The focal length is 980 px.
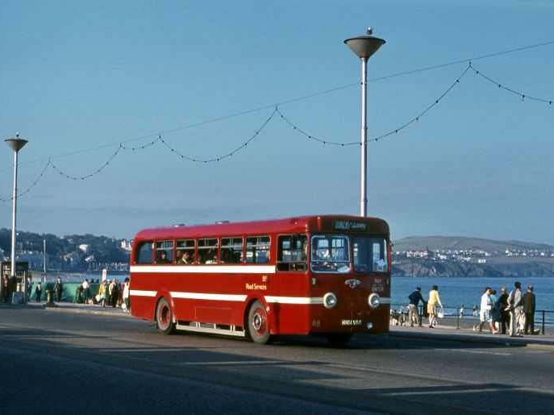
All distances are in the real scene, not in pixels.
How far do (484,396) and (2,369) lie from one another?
8.08 meters

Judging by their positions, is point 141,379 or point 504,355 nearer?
point 141,379

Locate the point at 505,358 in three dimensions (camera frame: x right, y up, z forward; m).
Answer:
(4.85, -3.20, 20.79)

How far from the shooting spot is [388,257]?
78.3ft

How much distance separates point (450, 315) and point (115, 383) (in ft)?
113

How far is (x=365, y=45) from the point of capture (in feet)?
97.3

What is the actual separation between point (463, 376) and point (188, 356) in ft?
19.7

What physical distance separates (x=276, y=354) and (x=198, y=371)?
4994 millimetres

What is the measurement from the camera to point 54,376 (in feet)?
49.7

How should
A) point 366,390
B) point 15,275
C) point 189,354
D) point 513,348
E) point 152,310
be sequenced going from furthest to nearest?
point 15,275
point 152,310
point 513,348
point 189,354
point 366,390

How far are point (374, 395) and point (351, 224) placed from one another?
1045 centimetres

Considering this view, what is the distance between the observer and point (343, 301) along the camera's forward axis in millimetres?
22783

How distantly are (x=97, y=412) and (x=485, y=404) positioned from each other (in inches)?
188

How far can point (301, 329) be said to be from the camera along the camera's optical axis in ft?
74.1

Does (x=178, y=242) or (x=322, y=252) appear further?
(x=178, y=242)

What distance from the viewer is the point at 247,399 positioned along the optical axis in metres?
12.3

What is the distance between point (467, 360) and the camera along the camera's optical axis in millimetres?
19869

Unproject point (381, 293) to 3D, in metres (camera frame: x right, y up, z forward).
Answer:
(2.50, -2.06, 23.36)

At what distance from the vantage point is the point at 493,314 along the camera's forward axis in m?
32.7

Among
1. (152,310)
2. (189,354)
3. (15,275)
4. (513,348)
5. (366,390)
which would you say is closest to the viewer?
(366,390)

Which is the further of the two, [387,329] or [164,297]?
[164,297]

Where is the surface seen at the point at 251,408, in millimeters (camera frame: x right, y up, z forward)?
(-303, -2365, 11451)

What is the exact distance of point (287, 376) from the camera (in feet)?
51.0
